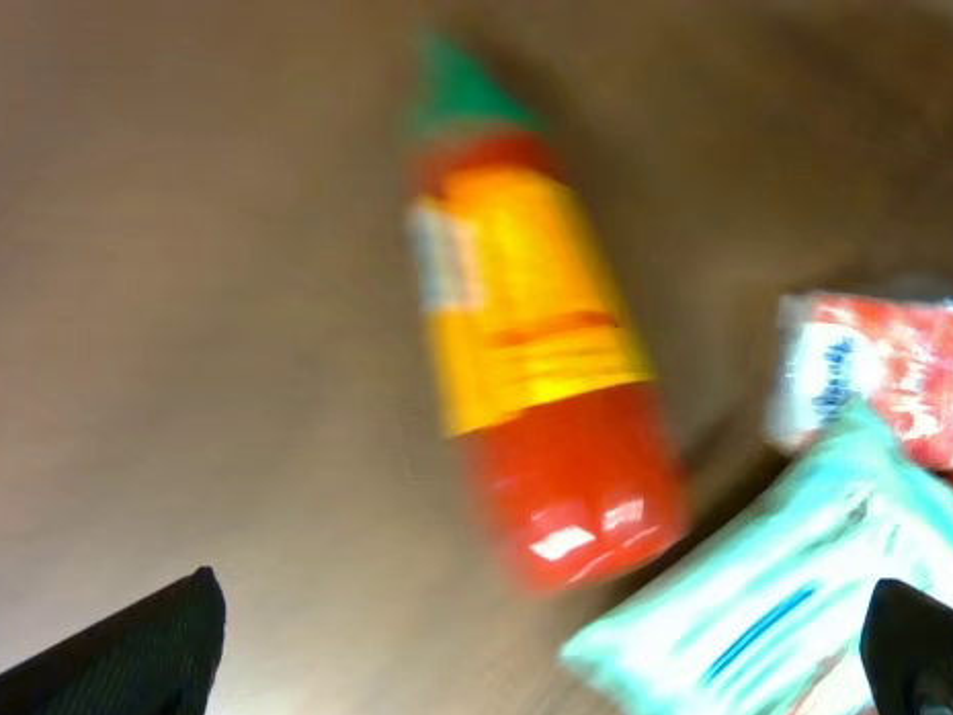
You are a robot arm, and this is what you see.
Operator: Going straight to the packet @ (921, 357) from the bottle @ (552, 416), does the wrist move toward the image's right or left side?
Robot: right
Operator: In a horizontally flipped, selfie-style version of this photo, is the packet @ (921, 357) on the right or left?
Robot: left
